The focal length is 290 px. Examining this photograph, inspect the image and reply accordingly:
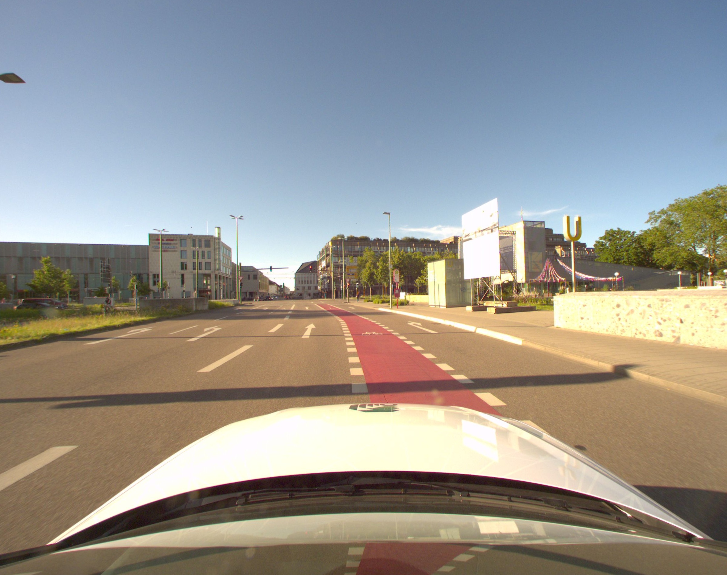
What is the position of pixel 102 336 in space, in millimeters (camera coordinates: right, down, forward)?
(-9362, 1727, 10766)

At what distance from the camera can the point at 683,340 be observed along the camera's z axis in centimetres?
752

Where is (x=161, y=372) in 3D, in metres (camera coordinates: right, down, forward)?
(-3.87, 1.62, 5.72)

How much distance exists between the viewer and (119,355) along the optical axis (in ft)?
24.6

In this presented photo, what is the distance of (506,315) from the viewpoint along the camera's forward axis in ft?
52.3

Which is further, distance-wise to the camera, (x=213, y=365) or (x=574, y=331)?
(x=574, y=331)

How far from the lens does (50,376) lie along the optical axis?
559 centimetres

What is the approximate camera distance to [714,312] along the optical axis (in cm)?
697

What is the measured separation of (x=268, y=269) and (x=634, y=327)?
44364 millimetres

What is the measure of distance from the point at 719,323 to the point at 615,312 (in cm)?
240

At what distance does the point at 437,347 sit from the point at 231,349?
5712mm

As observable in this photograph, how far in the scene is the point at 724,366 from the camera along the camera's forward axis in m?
5.03

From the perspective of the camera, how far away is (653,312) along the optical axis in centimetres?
820

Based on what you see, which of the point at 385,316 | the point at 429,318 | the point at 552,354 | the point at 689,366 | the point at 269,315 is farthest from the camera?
the point at 269,315

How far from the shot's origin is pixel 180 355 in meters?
7.34

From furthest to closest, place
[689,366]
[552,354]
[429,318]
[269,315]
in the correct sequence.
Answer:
[269,315] > [429,318] > [552,354] > [689,366]

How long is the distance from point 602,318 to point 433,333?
552 cm

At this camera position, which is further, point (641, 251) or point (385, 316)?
point (641, 251)

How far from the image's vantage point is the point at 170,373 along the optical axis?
572 cm

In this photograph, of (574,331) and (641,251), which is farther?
(641,251)

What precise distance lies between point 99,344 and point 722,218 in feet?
295

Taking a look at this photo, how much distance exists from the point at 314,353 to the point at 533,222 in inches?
2200

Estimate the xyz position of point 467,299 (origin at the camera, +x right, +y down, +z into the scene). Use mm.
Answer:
(9095, 1025, 25448)
